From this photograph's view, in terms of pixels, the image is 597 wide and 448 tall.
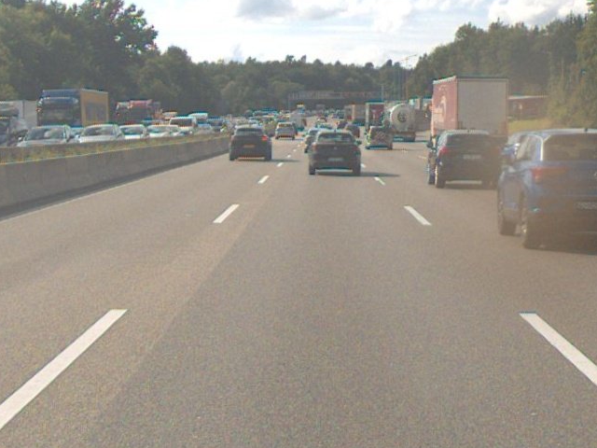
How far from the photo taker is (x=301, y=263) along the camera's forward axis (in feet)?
57.4

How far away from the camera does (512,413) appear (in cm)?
831

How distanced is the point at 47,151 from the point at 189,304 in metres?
23.1

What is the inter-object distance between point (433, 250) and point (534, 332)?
769 cm

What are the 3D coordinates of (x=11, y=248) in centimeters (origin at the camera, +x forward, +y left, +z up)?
(1953, 366, -29)

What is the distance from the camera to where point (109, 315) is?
12.5m

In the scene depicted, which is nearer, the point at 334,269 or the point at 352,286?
the point at 352,286

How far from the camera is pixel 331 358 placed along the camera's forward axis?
406 inches

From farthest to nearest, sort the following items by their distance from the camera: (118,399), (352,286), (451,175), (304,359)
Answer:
(451,175)
(352,286)
(304,359)
(118,399)

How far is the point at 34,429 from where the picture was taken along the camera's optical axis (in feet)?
25.5

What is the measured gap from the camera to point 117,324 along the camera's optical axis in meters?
12.1

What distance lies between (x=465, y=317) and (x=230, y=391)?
3844 mm

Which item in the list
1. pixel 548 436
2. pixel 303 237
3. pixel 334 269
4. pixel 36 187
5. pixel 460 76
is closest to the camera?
pixel 548 436

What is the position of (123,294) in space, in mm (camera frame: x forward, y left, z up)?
(14289, 1639, -626)

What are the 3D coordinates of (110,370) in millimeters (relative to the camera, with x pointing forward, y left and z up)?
(9838, 1208, -890)

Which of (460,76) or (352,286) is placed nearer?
(352,286)

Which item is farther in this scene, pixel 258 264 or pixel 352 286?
pixel 258 264

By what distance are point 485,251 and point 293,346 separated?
8660 mm

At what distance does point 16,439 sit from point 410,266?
990 cm

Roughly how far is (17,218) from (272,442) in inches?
748

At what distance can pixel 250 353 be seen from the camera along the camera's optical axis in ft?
34.4

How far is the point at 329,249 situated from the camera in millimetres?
19547

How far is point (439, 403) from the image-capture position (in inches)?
341
